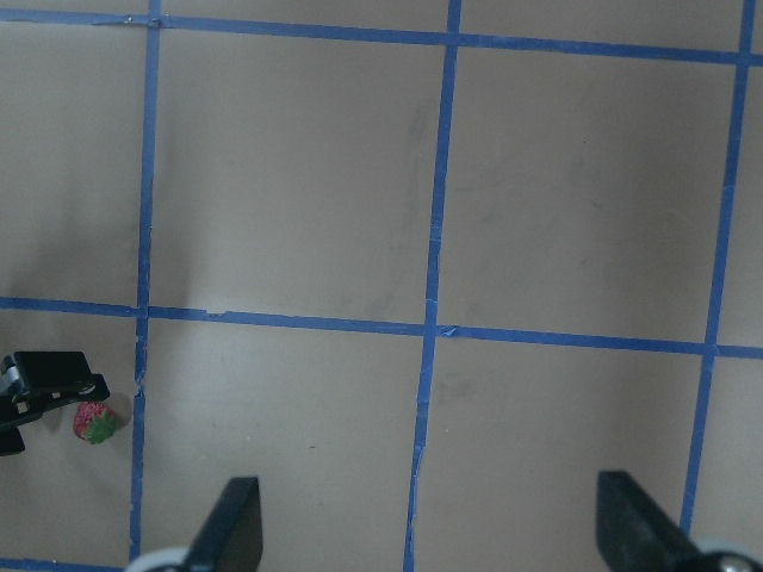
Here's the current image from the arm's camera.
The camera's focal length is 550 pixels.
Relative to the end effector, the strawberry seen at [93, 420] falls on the left.
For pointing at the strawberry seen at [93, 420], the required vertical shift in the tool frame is down.
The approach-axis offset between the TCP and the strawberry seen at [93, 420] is 28 cm.
